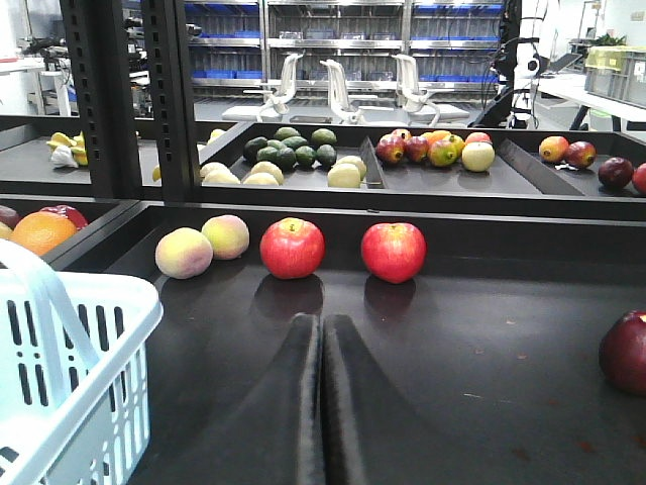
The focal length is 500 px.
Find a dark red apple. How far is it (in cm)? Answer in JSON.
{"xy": [622, 349], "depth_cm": 50.8}
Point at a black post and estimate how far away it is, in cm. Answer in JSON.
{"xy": [95, 34], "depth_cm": 83.0}
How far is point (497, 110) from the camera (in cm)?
239.8
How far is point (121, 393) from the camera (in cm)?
38.1
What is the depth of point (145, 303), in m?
0.406
